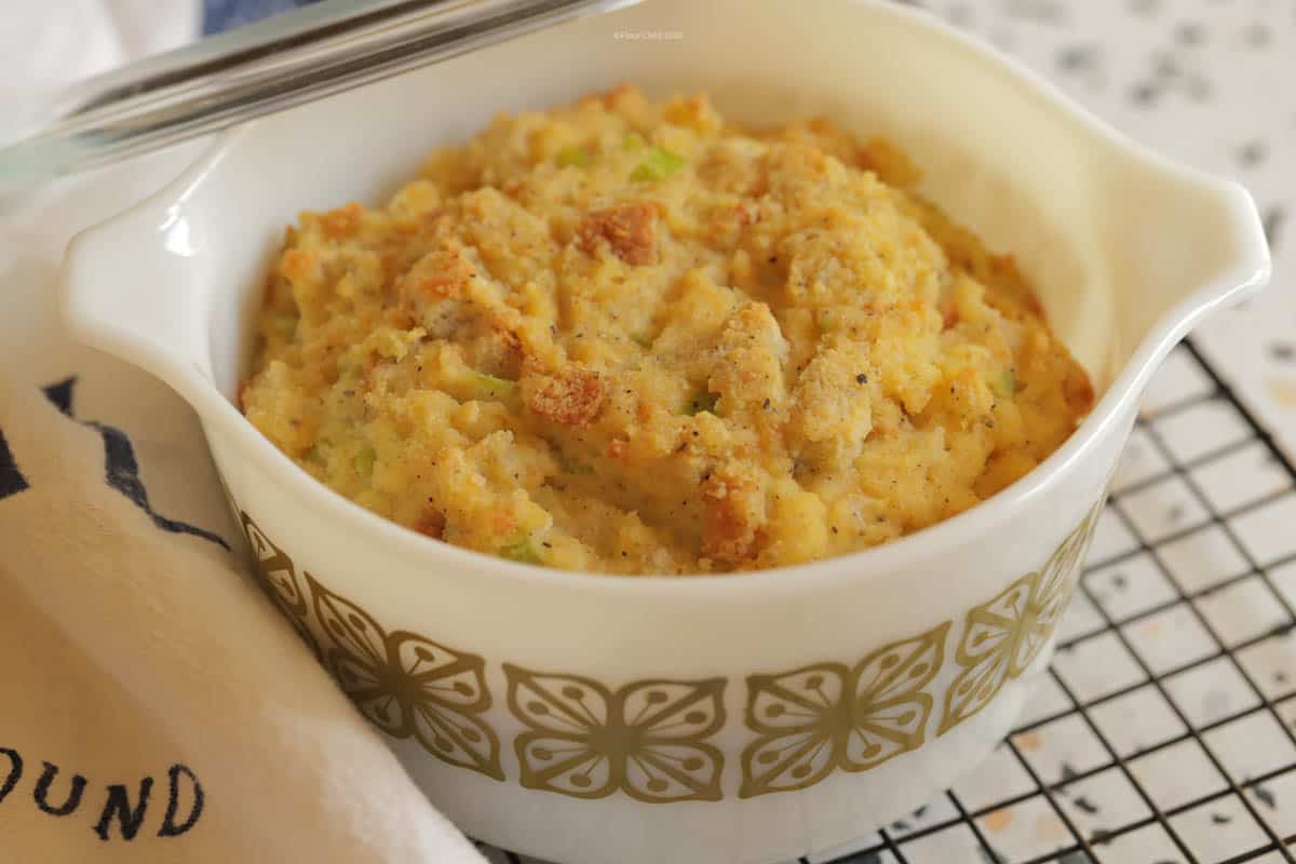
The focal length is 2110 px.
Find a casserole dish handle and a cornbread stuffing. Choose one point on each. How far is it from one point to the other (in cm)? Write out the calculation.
Casserole dish handle: at (138, 291), depth: about 33.4 cm
Cornbread stuffing: at (656, 346), depth: about 33.8 cm
Gap across the image: about 8.3 cm
Depth gap = 33.8 - 33.4 = 0.4 cm
Straight-line distance = sqrt(gap across the image^2 + depth gap^2) = sqrt(8.3^2 + 0.4^2) = 8.3 cm
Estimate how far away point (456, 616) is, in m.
0.303
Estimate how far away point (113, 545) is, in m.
0.338
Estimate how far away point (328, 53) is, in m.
0.318
